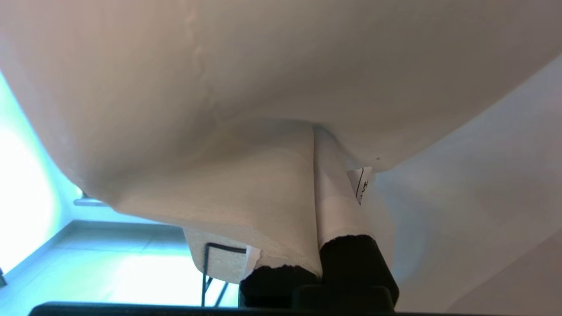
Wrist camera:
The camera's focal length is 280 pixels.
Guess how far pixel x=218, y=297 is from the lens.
176.4 centimeters
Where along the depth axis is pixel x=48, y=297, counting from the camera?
178.1 centimeters
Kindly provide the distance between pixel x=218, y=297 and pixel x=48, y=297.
108.7 centimeters
